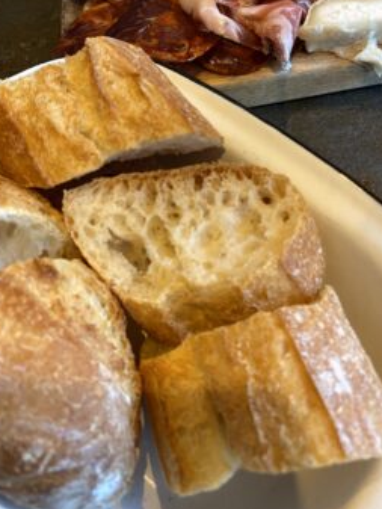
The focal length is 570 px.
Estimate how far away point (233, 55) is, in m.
0.305
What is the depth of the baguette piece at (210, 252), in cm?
20.0
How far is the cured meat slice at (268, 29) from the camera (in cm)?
30.3
